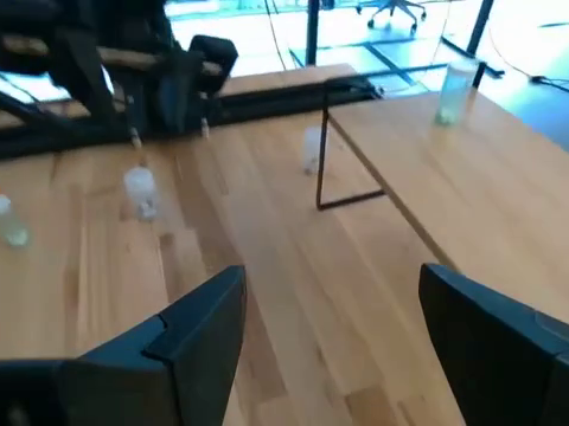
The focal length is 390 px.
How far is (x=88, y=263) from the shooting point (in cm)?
44.8

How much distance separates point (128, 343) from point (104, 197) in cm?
51.6

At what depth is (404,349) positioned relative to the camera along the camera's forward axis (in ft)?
1.221

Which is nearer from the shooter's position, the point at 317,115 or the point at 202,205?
the point at 202,205

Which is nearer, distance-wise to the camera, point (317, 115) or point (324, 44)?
point (317, 115)

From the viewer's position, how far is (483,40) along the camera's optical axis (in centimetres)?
303.6

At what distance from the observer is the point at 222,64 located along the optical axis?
0.383m

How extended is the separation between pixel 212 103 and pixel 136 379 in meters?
0.664

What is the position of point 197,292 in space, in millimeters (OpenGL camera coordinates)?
(-19, -18, -86)

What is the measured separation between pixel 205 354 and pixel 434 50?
10.930ft

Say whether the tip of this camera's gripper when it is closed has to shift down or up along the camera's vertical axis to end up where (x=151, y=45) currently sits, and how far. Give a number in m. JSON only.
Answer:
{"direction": "up", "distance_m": 0.161}

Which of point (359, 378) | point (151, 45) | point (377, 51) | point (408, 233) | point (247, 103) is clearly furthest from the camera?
point (377, 51)

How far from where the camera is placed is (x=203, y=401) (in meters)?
0.073

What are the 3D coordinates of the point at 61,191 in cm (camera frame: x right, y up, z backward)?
(-30.6, 3.0, -53.7)

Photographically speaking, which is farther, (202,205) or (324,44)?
(324,44)

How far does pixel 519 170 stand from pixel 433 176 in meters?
0.083

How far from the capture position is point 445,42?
3.007 metres

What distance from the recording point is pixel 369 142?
1.218 feet

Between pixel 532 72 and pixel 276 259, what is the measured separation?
3.047 meters

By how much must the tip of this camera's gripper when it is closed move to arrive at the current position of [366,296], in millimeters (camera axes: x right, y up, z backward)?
(75, -73, -309)

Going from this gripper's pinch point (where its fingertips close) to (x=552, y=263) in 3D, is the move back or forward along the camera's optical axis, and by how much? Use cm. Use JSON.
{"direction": "forward", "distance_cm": 15.4}

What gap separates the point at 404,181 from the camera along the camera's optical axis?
1.076 feet

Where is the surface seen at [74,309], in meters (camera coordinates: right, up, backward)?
(-0.217, -0.100, -0.404)

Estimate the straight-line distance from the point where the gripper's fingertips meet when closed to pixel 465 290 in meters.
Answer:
0.035

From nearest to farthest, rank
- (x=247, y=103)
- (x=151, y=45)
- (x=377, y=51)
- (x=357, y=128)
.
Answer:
(x=151, y=45), (x=357, y=128), (x=247, y=103), (x=377, y=51)

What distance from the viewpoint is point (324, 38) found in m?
3.018

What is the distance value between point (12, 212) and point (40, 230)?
0.156 ft
